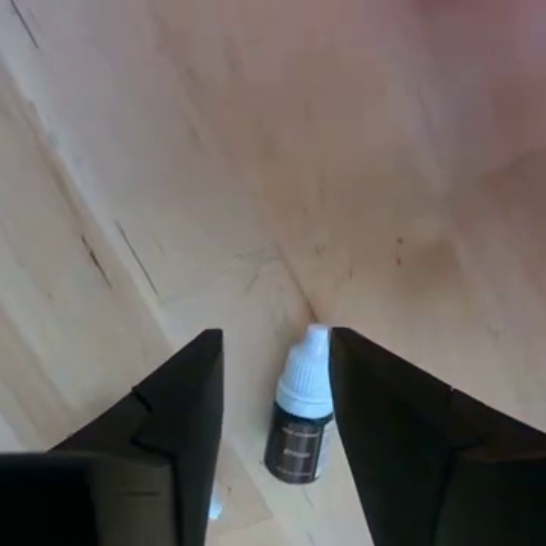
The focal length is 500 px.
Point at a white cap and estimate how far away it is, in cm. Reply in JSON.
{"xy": [305, 399], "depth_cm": 14.2}
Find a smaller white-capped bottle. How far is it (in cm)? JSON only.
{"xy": [301, 429], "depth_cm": 14.4}
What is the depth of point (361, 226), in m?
0.143
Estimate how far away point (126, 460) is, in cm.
4.3
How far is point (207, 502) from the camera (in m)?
0.086
